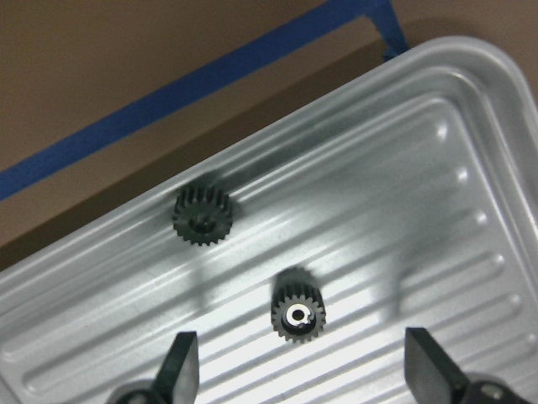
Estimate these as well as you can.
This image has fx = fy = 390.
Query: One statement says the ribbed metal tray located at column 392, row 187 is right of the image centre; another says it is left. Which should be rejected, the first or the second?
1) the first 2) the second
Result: 2)
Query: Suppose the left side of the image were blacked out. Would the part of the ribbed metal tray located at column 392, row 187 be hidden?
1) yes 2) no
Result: 2)
